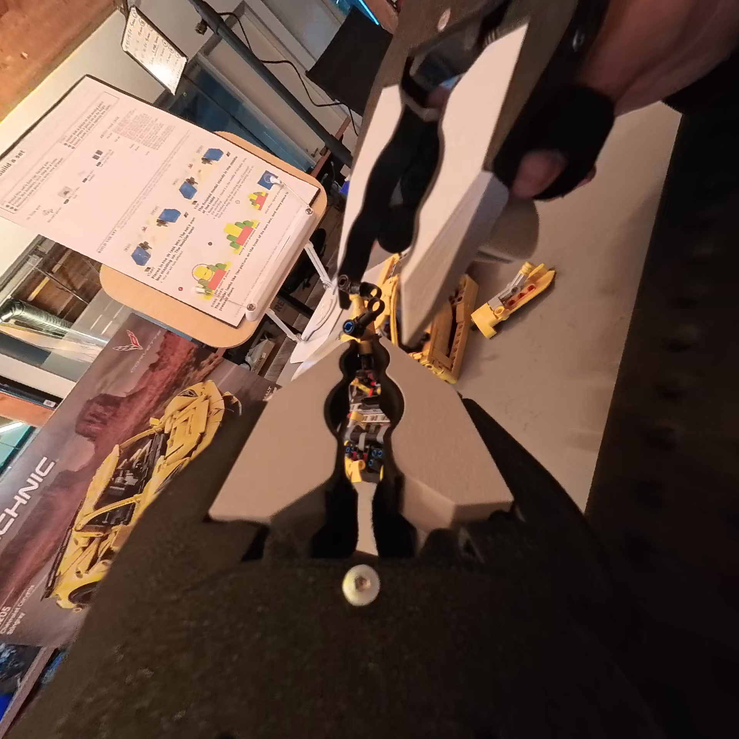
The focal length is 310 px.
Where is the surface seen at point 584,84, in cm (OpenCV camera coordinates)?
(7.1, -9.4, 10.2)

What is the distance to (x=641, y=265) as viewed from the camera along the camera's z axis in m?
0.176

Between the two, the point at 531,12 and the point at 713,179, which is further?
the point at 713,179

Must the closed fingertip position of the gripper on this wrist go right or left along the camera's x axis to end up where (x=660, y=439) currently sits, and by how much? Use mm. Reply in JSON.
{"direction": "right", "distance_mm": 109}

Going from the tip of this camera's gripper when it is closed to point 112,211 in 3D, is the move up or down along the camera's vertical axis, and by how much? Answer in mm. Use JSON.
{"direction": "up", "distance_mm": 229}

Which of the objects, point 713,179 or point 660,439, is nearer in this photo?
point 660,439

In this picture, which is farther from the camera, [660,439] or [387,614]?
[660,439]

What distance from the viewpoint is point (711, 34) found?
0.380 ft

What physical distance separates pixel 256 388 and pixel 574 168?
491 millimetres

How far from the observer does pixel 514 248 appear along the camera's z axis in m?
0.131

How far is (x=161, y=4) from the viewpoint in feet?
10.783

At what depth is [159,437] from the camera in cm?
43.0

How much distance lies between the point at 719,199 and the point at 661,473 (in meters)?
0.129

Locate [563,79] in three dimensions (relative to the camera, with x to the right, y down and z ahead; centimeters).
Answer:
(5.5, -8.2, 8.8)

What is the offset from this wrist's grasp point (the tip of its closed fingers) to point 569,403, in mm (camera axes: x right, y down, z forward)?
(109, 33, 17)

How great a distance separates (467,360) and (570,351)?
78 millimetres

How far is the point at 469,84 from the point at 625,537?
0.549 feet

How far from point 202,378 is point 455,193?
472mm

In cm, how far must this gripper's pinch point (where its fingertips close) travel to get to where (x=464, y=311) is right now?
14.2

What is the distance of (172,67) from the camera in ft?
6.449

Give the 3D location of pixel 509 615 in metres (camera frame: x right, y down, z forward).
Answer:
(0.021, 0.037, 0.046)

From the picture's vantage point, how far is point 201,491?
68 mm

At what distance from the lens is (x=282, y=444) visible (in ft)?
0.261

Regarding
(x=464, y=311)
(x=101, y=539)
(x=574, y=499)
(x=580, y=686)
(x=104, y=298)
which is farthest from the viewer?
(x=104, y=298)

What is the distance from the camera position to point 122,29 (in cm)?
312.2

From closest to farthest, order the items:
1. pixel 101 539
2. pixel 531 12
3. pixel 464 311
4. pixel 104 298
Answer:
pixel 531 12
pixel 464 311
pixel 101 539
pixel 104 298

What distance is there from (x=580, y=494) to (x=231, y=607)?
6.14 inches
